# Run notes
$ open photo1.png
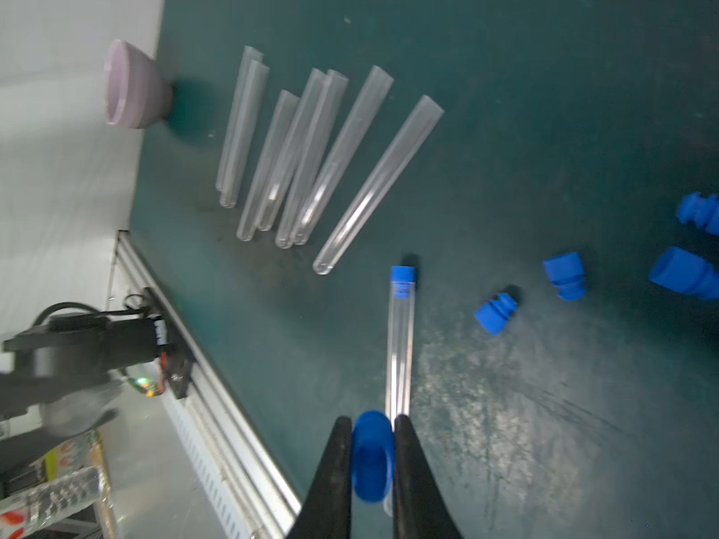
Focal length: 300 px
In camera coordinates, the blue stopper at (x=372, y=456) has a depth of 8.1 centimetres.
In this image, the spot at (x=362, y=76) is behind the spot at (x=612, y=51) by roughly 10.1 centimetres.
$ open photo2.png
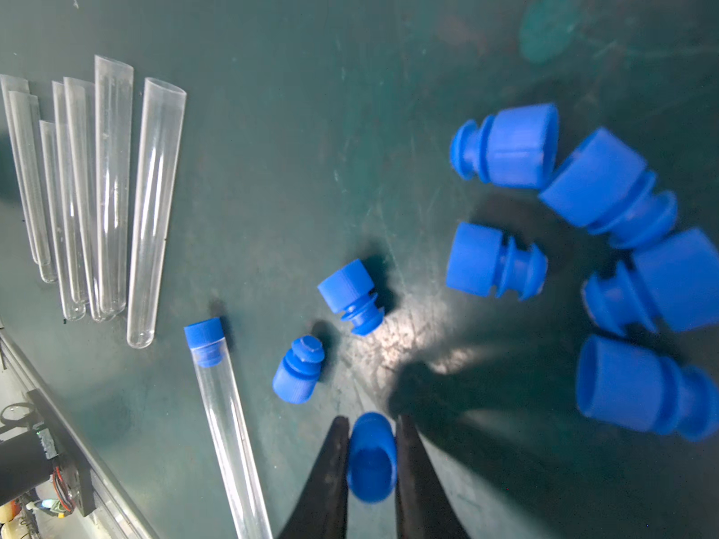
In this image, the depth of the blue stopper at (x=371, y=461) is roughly 8.1 centimetres.
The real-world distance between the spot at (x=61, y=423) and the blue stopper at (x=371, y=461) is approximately 48.5 centimetres.
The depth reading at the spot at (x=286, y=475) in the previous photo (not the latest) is 29.9 centimetres.
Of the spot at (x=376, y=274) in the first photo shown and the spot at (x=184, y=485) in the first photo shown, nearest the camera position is the spot at (x=376, y=274) in the first photo shown.
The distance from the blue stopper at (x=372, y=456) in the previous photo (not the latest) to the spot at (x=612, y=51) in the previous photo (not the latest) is 20.4 centimetres.
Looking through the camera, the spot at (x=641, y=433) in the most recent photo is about 7.0 centimetres away.
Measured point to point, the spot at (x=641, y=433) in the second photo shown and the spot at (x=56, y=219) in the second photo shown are 39.1 centimetres apart.
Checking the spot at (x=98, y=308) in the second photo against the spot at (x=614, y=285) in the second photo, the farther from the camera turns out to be the spot at (x=98, y=308) in the second photo.
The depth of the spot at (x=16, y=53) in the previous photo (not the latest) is 46.8 centimetres.
